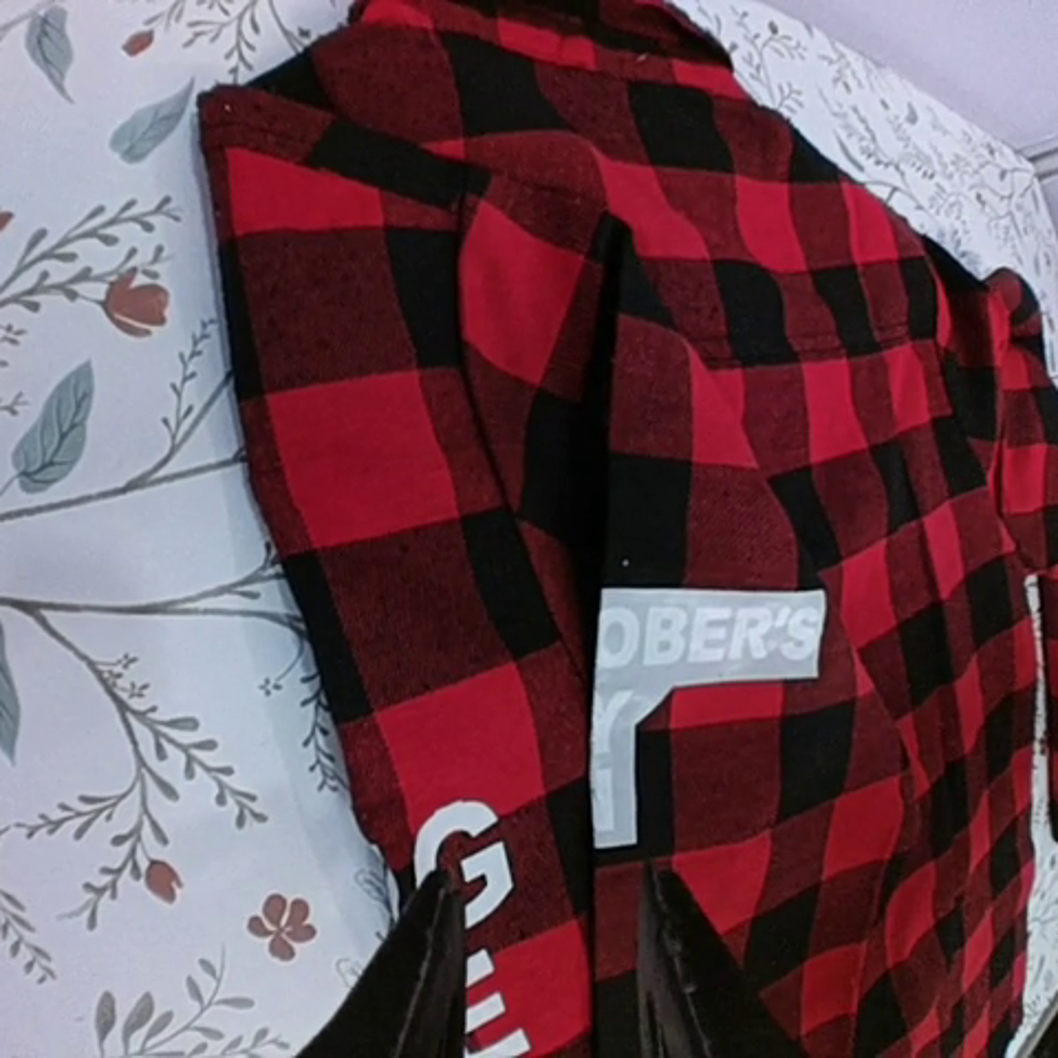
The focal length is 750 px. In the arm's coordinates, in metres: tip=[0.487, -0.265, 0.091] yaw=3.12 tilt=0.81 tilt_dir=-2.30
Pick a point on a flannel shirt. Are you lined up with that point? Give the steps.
Flannel shirt: at (580, 336)
Spot straight below the gripper: (364, 794)
Gap right in the picture ≈ 0.059 m
Gap up in the picture ≈ 0.117 m
Picture right, in the arm's axes = (cos(yaw), sin(yaw)) = (cos(3.12), sin(3.12)) = (-1.000, 0.022)
Picture up, in the arm's axes = (-sin(yaw), cos(yaw)) = (-0.022, -1.000)
Move = gap right * picture right + gap up * picture up = 0.059 * (-1.000, 0.022) + 0.117 * (-0.022, -1.000) = (-0.062, -0.116) m
Goal = tip + move = (0.487, -0.265) + (-0.062, -0.116) = (0.425, -0.381) m
Distance to move = sqrt((-0.062)^2 + (-0.116)^2) = 0.132 m
Lined up (within 0.02 m)? 0.132 >= 0.02, so no
